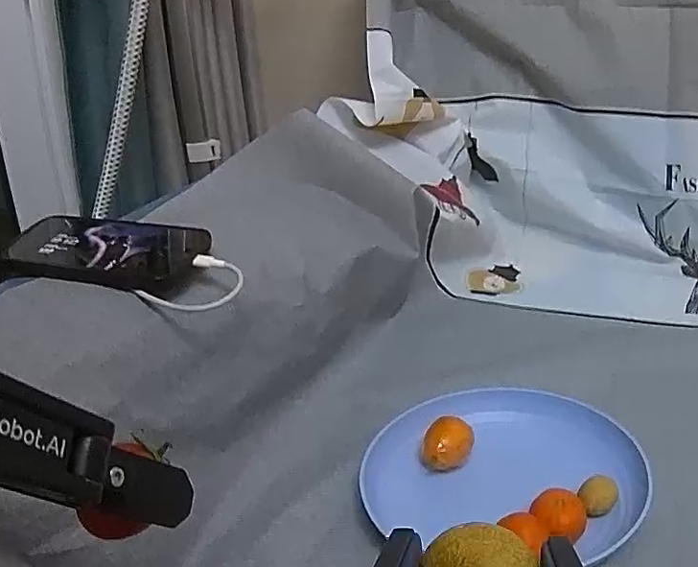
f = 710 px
Estimate the distance between the camera and point (157, 64). [centimetres] Answer: That's 99.4 centimeters.
What is the depth value of point (462, 206), in centimetres? Answer: It's about 73.6 centimeters away.
Is the camera more than 30 centimeters away from point (499, 132)? Answer yes or no. Answer: Yes.
What's the range from the camera to point (586, 191), in centimetres? Answer: About 75.3 centimeters from the camera.
Quick check: how far is point (115, 559) from point (157, 64), in centimetres? Answer: Just about 78.4 centimeters.
For the log: distance between point (433, 200) and point (688, 142), in centimetres? Answer: The distance is about 28.1 centimeters.
What distance is point (115, 559) from the camera at, in centimetres? Answer: The camera is 38.9 centimeters from point (115, 559).
What's the z-distance of point (688, 142) from the camera, in centimetres? Answer: About 68.1 centimeters from the camera.
